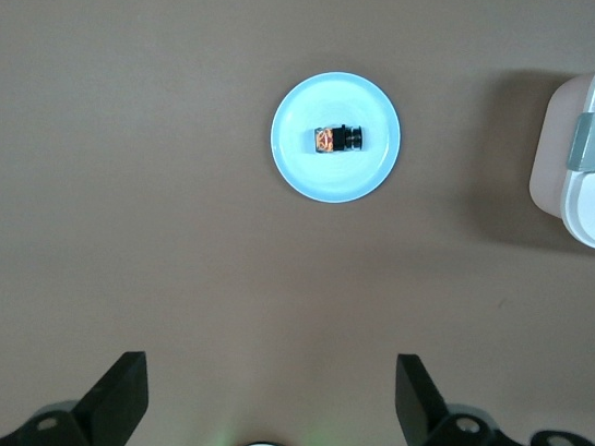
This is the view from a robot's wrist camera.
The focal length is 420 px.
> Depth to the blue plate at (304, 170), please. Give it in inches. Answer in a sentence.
I'd say 24.7 inches.
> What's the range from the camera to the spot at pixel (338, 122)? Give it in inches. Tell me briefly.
Depth: 24.1 inches.
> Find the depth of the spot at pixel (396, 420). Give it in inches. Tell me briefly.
Estimated at 28.3 inches.
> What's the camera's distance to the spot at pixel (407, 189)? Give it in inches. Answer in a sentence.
The camera is 25.0 inches from the spot at pixel (407, 189).
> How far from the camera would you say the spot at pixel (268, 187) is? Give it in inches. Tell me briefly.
About 25.3 inches.
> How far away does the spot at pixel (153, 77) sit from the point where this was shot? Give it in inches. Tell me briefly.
About 24.1 inches.
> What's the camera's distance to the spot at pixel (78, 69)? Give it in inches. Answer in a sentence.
It's 24.1 inches away.
